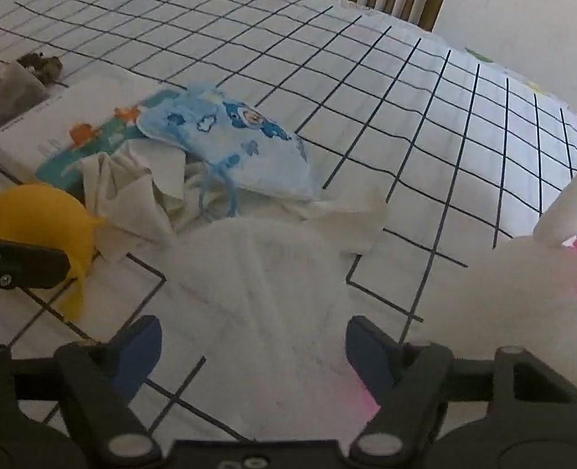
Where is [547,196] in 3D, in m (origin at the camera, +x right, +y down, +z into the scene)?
(0.213, -0.030, 0.300)

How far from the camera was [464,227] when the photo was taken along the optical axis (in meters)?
0.26

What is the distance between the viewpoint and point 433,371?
82mm

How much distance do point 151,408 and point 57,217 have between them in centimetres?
9.4

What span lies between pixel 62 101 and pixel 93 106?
0.083 feet

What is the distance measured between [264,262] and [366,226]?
6.3cm

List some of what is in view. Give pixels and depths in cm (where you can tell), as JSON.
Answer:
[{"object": "white plush rabbit", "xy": [521, 292]}, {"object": "flat white cloth", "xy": [266, 292], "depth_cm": 20.3}]

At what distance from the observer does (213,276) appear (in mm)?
204

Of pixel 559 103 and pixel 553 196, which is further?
pixel 559 103

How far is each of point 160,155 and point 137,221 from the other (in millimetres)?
46

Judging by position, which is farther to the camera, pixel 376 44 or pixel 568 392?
pixel 376 44

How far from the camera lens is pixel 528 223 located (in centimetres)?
27.3

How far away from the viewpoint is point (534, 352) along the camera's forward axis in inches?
4.50

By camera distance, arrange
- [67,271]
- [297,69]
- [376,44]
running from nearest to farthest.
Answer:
1. [67,271]
2. [297,69]
3. [376,44]

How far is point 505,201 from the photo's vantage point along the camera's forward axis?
0.28 m

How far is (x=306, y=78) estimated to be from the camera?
342 mm

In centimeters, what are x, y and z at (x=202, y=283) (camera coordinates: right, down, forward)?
(-4.1, 2.4, 20.1)

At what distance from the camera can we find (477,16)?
3.164ft
